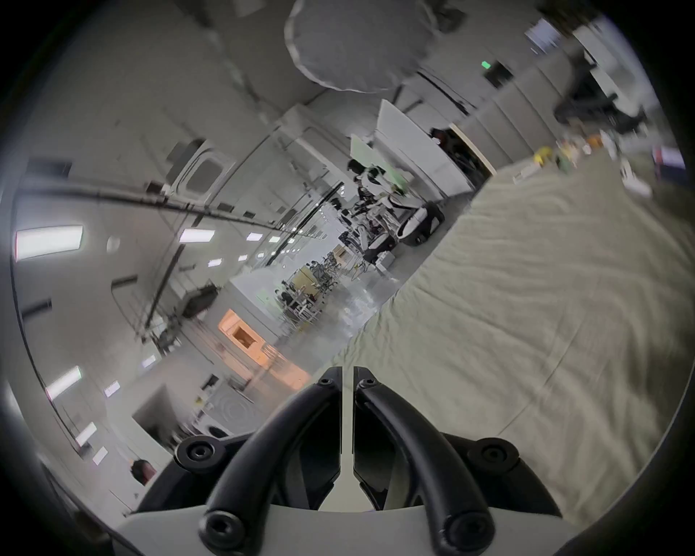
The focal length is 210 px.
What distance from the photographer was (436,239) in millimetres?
2530

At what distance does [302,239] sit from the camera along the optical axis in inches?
297.93

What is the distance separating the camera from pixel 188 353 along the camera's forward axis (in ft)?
18.280

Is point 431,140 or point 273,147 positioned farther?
point 273,147

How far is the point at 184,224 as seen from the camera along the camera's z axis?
375.9 centimetres

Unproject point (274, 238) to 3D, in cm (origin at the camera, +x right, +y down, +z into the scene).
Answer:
(-282.1, -153.0, 749.1)

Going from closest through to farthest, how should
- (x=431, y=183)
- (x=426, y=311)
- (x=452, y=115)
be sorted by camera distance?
(x=426, y=311)
(x=431, y=183)
(x=452, y=115)

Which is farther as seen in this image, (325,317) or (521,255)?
(325,317)

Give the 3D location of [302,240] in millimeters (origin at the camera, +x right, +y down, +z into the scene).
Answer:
(-1708, -1431, 7612)

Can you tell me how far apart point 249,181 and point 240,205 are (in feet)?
3.109

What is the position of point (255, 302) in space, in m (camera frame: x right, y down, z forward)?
(-3.144, 0.796, 6.542)

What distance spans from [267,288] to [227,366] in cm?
318.2

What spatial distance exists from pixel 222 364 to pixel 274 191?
668.5 centimetres

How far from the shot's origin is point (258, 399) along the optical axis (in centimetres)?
401.6

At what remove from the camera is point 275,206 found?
741.5 cm

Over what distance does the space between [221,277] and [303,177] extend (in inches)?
191.95

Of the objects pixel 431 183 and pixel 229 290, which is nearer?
pixel 431 183

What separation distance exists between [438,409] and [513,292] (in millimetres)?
322

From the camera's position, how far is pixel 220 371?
5.859 meters

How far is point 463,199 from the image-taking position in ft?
8.737

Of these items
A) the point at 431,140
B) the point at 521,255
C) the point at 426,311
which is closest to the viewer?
the point at 521,255

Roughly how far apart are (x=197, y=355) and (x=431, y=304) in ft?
26.326

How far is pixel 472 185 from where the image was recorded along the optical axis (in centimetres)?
230.9
